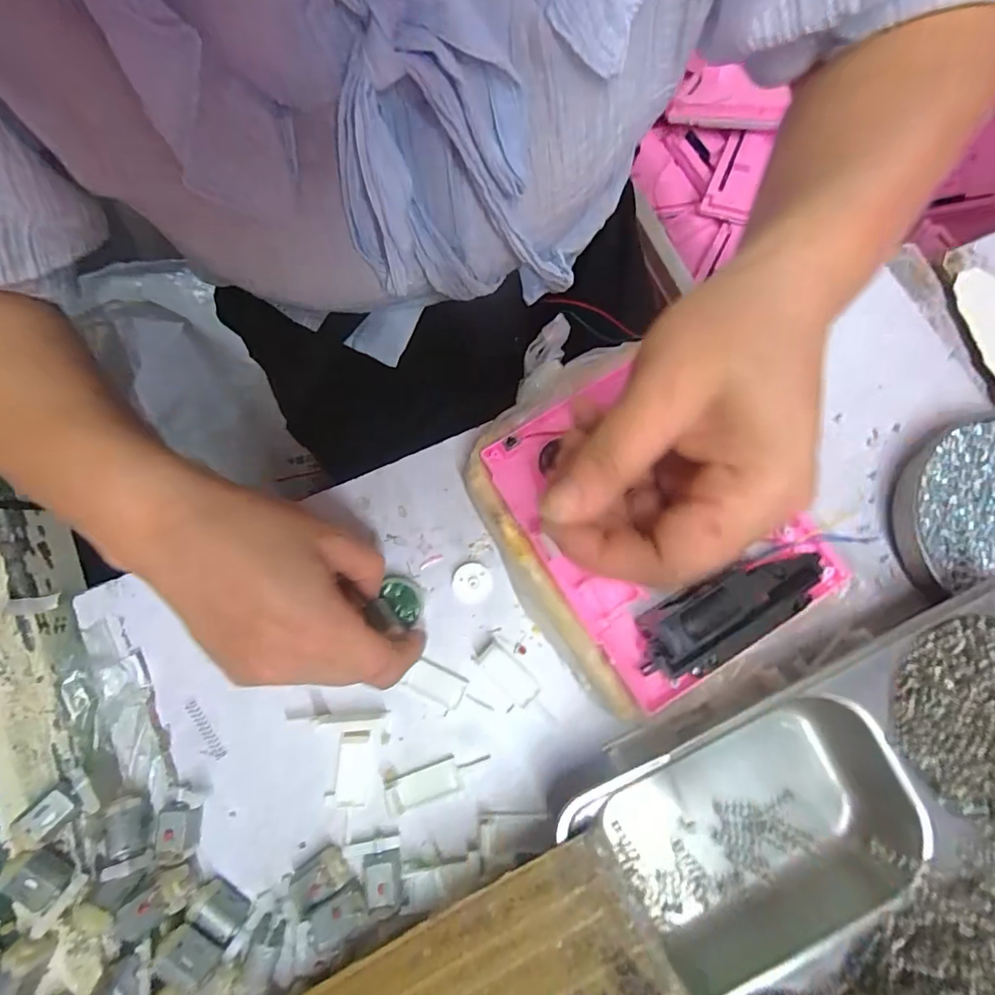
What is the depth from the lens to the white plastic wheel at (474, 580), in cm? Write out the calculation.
Opposite edges: (472, 561), (472, 605)
Real size across the line of sight ≈ 2.6 cm
Size in pixels = 605 - 561 = 44 px
Focal length ≈ 490 px
Distance from the camera = focal length * real size / size in pixels = 490 * 2.6 / 44 = 29.0 cm
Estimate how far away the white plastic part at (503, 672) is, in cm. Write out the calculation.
Opposite edges: (482, 649), (533, 699)
Real size across the line of sight ≈ 4.2 cm
Size in pixels = sqrt((533 - 482)^2 + (699 - 649)^2) = 71 px
Distance from the camera = focal length * real size / size in pixels = 490 * 4.2 / 71 = 29.0 cm
